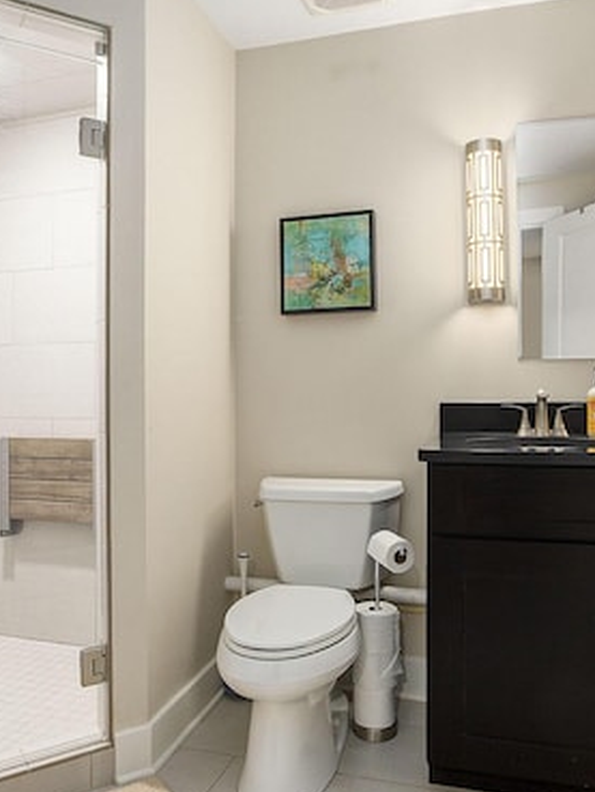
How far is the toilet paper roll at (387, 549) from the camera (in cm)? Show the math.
Edge pixels: (366, 552), (413, 552)
Real size: about 14.4 cm
Size in pixels = 413 - 366 = 47 px
Focal length: about 620 px
Depth = focal length * real size / size in pixels = 620 * 14.4 / 47 = 190.0 cm
